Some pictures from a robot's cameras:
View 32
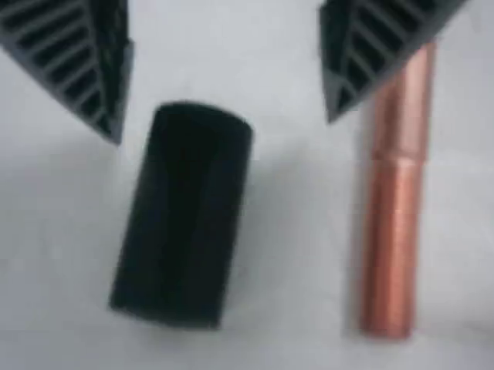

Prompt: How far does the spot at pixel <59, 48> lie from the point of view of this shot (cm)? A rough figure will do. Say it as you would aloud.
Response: Eight centimetres

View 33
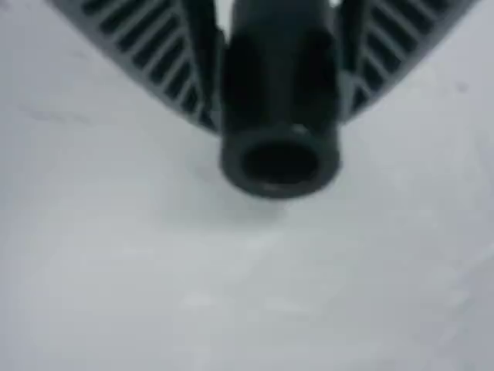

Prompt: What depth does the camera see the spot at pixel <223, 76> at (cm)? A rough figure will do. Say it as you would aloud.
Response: Nine centimetres

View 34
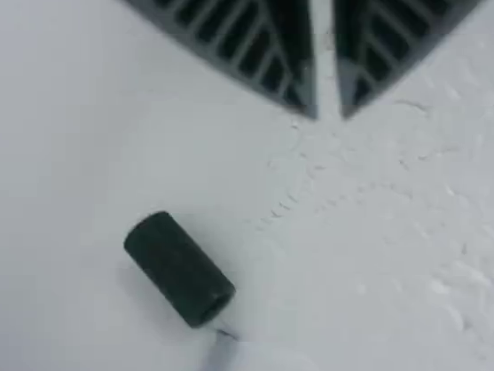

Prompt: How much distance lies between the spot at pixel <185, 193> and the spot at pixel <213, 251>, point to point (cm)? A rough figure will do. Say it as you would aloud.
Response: Four centimetres

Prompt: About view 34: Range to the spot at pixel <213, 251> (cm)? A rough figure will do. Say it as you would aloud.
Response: Twenty-six centimetres

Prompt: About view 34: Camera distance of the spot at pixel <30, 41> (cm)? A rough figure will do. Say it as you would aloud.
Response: Twenty-four centimetres

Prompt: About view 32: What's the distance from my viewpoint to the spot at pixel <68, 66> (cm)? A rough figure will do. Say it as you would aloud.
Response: Eight centimetres

